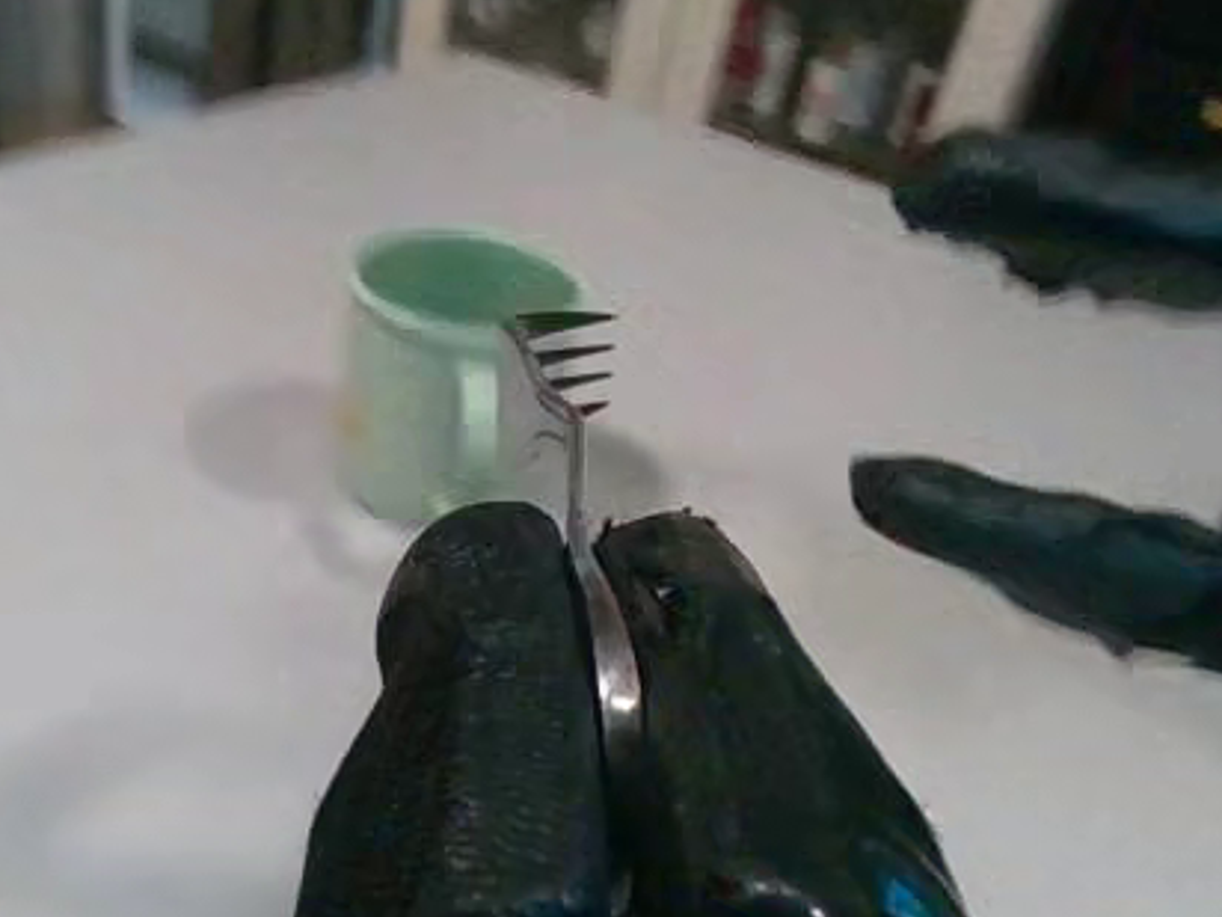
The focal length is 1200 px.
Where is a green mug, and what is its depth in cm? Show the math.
Pixel: (431, 292)
Opposite edges: (376, 511), (484, 235)
Size in pixels = sqrt((484 - 376)^2 + (511 - 235)^2) = 296 px
Real size ≈ 10.4 cm
Distance = focal length * real size / size in pixels = 1200 * 10.4 / 296 = 42.2 cm
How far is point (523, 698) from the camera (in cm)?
6.7
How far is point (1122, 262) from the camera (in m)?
0.179
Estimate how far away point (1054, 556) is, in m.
0.190
